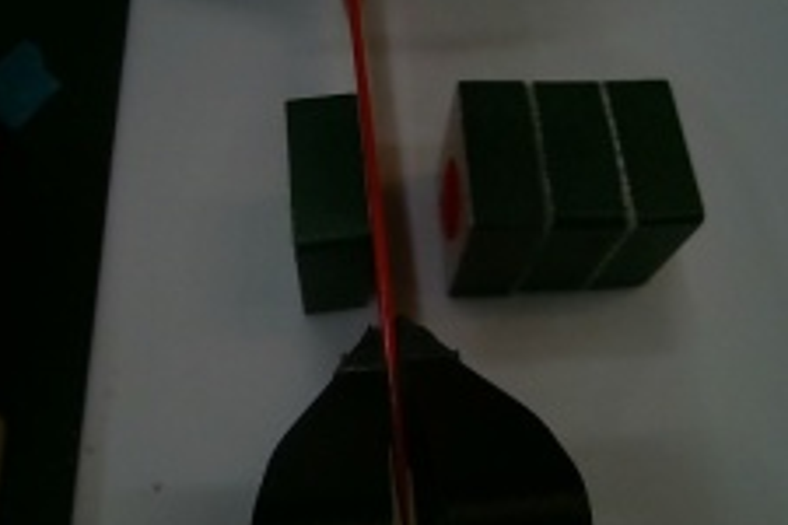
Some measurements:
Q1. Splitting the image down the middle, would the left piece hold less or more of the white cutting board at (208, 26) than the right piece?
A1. more

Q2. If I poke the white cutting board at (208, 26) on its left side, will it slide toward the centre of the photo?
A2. yes

